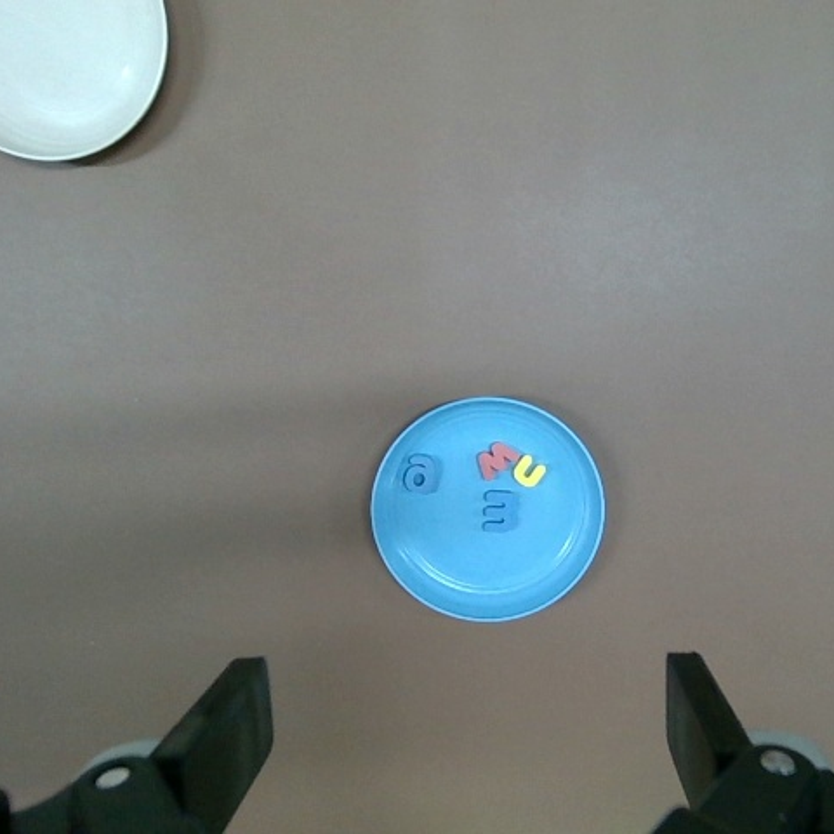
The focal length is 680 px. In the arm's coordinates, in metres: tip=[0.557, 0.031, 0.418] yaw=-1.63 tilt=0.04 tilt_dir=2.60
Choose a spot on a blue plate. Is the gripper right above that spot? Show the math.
Blue plate: pixel (457, 565)
Going straight down, the gripper lands at: (506, 416)
Offset right in the image ≈ -0.044 m
Offset up in the image ≈ -0.133 m
Image right, in the arm's axes = (cos(yaw), sin(yaw)) = (cos(-1.63), sin(-1.63)) = (-0.059, -0.998)
Image up, in the arm's axes = (-sin(yaw), cos(yaw)) = (0.998, -0.059)
Move = offset right · image right + offset up · image up = -0.044 · (-0.059, -0.998) + (-0.133) · (0.998, -0.059) = (-0.130, 0.052) m
New position = tip + move = (0.557, 0.031) + (-0.130, 0.052) = (0.427, 0.083) m
Length of the move = √((-0.130)² + 0.052²) = 0.140 m
Lined up (within 0.02 m)? 0.140 ≥ 0.02, so no
